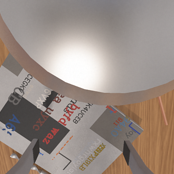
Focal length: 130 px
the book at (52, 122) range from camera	15.7 cm
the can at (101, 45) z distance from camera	2.4 cm
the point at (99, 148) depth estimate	16.7 cm
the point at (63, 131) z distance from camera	16.1 cm
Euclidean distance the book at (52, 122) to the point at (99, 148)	6.8 cm
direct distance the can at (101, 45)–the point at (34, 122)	15.7 cm
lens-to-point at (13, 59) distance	14.0 cm
